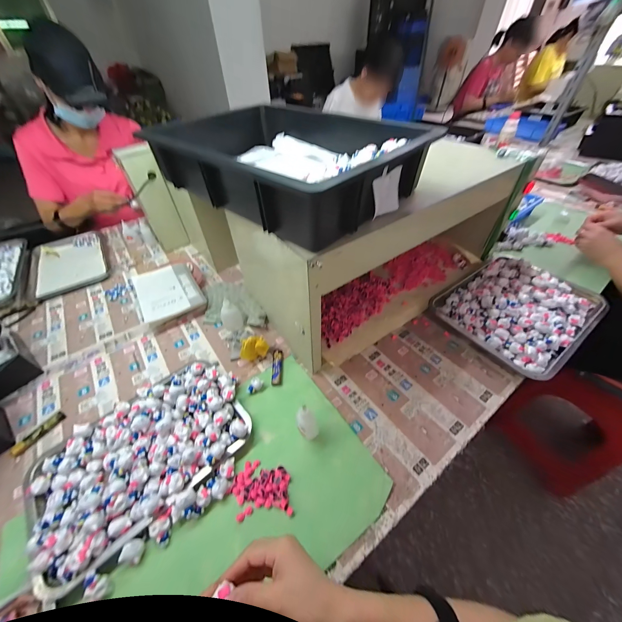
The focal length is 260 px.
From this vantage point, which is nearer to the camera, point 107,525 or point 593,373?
point 107,525

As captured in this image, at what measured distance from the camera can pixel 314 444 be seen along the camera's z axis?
447mm

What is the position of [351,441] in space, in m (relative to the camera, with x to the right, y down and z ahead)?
(0.068, 0.219, 0.443)

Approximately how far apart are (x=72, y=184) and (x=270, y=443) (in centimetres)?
125.0

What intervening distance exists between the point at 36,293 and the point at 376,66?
169.1 cm

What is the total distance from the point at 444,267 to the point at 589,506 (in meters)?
1.082

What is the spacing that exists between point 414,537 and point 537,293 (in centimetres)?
89.1

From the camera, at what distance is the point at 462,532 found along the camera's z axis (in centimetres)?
95.9

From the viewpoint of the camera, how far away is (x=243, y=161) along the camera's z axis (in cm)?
58.2

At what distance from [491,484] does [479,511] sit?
109mm

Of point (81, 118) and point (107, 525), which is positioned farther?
point (81, 118)

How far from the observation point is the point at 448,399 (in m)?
0.495

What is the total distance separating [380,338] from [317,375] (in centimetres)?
16.9

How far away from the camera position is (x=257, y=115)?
61.8 cm

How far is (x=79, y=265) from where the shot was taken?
0.849 metres

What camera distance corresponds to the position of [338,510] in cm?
38.1

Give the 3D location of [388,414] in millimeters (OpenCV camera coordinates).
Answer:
(140, 186, 475)

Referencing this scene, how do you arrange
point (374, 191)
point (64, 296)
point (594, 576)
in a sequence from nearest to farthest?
point (374, 191) → point (64, 296) → point (594, 576)

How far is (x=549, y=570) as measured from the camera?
879 millimetres

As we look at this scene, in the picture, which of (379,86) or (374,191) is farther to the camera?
(379,86)

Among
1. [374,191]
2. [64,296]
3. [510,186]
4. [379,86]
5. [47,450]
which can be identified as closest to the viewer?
[374,191]

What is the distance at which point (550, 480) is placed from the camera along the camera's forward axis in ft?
3.285

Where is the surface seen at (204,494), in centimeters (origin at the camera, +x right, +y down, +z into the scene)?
(-15.7, 27.2, 39.0)
